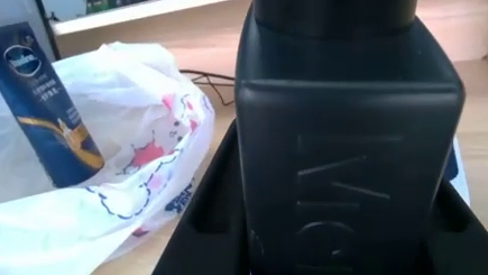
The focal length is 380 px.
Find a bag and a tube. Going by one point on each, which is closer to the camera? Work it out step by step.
Bag: at (101, 193), depth ≈ 30.5 cm
Tube: at (39, 103), depth ≈ 36.6 cm
Depths: 30.5 < 36.6
Answer: bag
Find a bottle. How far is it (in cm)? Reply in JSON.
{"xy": [348, 159], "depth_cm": 6.2}
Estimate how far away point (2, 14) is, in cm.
61.0
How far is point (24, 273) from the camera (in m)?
0.28
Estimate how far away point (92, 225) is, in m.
0.30
